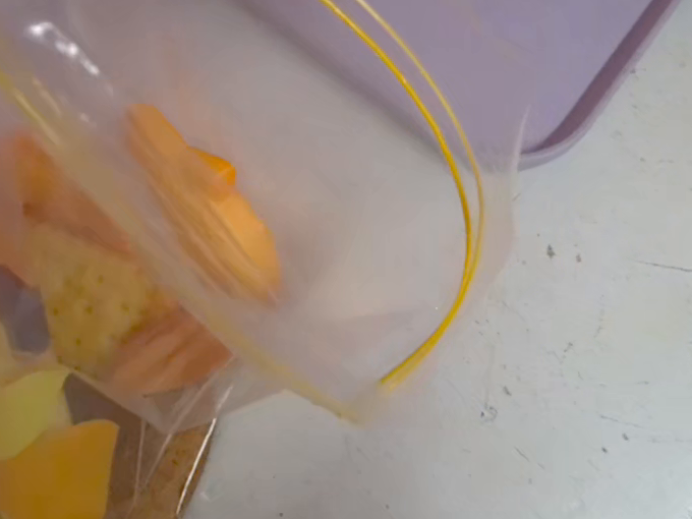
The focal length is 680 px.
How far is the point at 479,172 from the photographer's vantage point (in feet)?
0.768

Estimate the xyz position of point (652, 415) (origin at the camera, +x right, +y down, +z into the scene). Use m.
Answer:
(0.097, 0.046, 0.206)

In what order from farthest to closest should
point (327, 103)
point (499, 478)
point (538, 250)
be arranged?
point (327, 103), point (538, 250), point (499, 478)

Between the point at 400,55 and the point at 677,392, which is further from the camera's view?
the point at 400,55

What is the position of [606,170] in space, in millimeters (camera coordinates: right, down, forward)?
(92, -29, 233)

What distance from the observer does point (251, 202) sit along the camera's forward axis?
0.234 m

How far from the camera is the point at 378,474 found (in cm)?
20.4

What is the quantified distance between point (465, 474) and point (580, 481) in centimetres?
3.5

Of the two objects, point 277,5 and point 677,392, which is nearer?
point 677,392

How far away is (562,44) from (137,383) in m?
0.184

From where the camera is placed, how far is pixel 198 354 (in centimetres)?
21.6

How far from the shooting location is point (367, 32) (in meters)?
0.253

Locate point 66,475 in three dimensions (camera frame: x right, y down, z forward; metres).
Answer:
(-0.080, 0.059, 0.205)

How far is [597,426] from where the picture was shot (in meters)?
0.205

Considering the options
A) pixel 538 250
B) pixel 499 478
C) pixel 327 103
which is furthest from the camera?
pixel 327 103

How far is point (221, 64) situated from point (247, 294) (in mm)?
83

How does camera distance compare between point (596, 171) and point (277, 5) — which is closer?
point (596, 171)

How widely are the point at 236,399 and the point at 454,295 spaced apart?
0.075 m

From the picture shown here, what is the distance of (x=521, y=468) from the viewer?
20.3 cm

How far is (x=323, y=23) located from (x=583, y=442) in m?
0.165

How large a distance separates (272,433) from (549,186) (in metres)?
0.120

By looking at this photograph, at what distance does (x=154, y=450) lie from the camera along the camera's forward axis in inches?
8.19

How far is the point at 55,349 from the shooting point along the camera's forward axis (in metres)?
0.217
